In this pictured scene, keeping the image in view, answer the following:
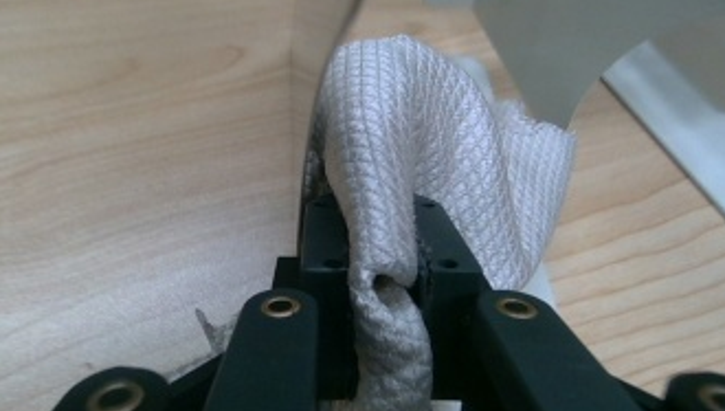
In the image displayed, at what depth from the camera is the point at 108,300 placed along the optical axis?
0.133m

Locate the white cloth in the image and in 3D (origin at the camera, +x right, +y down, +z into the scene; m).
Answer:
(429, 148), at (0.015, -0.013, 0.114)

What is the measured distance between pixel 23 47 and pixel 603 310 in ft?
0.766

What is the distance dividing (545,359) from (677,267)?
0.149 metres

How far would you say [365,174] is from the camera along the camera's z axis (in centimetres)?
8.8

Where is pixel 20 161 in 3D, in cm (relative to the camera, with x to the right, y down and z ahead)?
(-11.4, -1.5, 14.9)

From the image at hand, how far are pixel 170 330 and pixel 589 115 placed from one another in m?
0.192

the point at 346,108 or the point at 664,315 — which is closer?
the point at 346,108

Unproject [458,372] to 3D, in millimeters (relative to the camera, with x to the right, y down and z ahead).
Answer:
(16, 28, 82)

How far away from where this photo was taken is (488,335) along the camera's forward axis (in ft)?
0.227

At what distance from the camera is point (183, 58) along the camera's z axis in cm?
18.8

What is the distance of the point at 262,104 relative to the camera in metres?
0.183

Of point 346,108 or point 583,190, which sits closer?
point 346,108

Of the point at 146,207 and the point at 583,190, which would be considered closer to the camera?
the point at 146,207

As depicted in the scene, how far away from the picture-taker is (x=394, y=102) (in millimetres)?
97

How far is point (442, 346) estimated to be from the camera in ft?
0.267

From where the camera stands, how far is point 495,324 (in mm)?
70

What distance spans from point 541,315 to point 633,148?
17.0 cm
